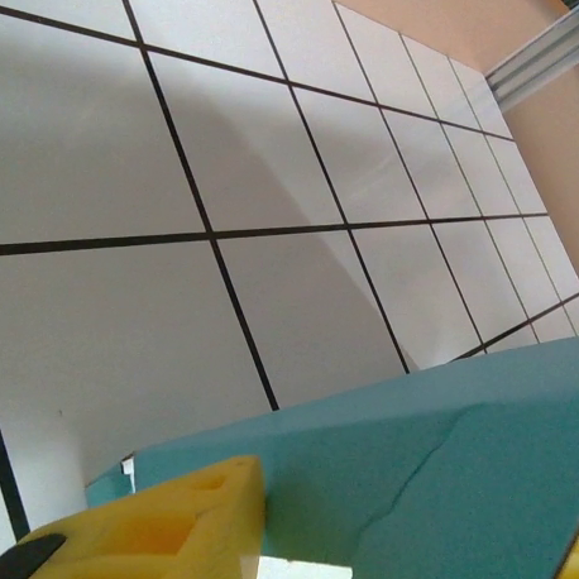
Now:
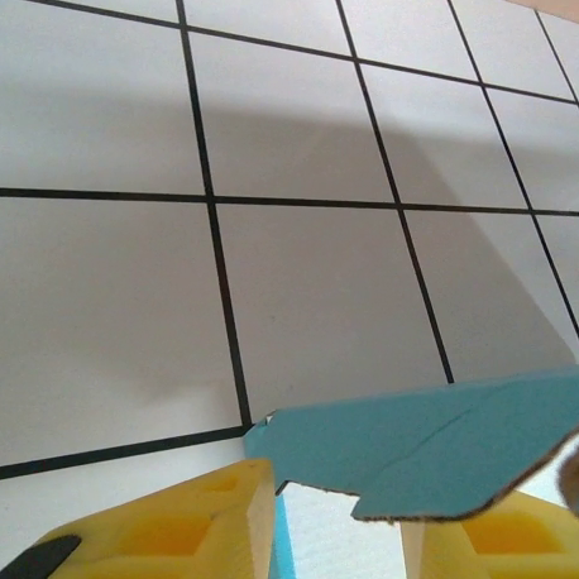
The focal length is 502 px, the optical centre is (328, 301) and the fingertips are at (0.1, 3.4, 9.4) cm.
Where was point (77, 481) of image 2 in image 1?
out of view
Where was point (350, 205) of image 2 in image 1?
[155, 240]
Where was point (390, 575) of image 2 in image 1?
out of view
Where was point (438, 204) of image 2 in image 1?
[255, 228]
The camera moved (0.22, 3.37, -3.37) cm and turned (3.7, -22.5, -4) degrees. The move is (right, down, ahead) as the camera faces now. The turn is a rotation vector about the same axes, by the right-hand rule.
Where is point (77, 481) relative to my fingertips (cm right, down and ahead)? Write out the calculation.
In image 1: out of view, so can't triangulate
Estimated depth ≈ 15.9 cm
Right of the camera ≈ -8.1 cm
Down from the camera ≈ 5.8 cm
Offset = (right, down, depth) − fingertips = (-8.1, 5.8, 15.9) − (0.1, 3.4, 9.4) = (-8.2, 2.4, 6.5) cm
Is that point where the fingertips would close? no
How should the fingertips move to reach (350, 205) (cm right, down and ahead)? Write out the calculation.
In image 1: (155, 240)
Lens distortion: small
Without the rotation = (155, 240) rotated by (-3.7, 22.5, 4) degrees = (362, 271)
Shift in y = 271 − 205 = 66 px
Pixels from centre = 271 − 301 = -30 px
Depth = (focal length × move down − pixels from centre × move ahead) ÷ shift = (502 × 3.37 − (-30) × (-3.37)) ÷ 66 = (1691.74 − 101.1) ÷ 66 = 1590.64 ÷ 66 = 24.1 cm
Right of the camera = (x − centre x) × depth ÷ focal length = (350 − 328) × 24.1 ÷ 502 = 1.1 cm
Down from the camera = (y − centre y) × depth ÷ focal length = (205 − 301) × 24.1 ÷ 502 = -4.6 cm
Offset = (right, down, depth) − fingertips = (1.1, -4.6, 24.1) − (0.1, 3.4, 9.4) = (1.0, -8.0, 14.7) cm
Is that point where the fingertips would close? no
